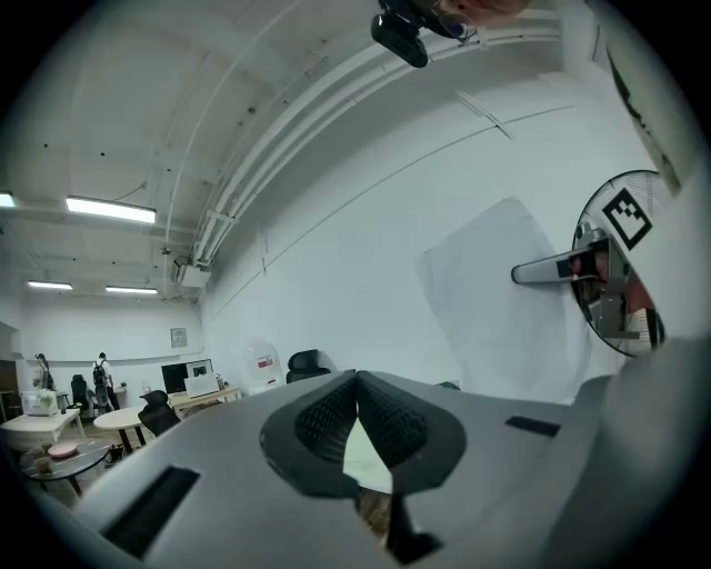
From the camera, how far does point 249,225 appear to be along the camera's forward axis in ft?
7.25

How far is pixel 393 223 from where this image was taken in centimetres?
102.5

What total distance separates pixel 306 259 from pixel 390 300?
0.85 meters

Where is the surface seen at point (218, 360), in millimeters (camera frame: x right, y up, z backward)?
(-3295, -1811, -3169)

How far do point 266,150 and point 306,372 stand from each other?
6.483 ft

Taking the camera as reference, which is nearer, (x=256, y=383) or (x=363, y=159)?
(x=363, y=159)

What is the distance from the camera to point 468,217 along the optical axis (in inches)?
30.83

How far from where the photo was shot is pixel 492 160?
682 mm

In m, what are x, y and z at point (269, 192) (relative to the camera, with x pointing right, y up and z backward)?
(-1.153, 1.241, -1.938)

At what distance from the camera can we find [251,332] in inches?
80.24

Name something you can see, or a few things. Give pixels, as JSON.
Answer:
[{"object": "sheet", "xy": [500, 299]}]

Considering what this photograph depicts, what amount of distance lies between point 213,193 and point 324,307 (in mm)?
2190

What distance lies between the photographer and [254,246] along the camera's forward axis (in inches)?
80.10

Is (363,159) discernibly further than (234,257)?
No

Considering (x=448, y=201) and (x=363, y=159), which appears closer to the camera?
(x=448, y=201)

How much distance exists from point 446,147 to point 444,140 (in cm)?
6.1

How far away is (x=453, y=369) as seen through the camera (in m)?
0.79

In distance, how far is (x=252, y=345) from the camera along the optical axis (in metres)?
1.57
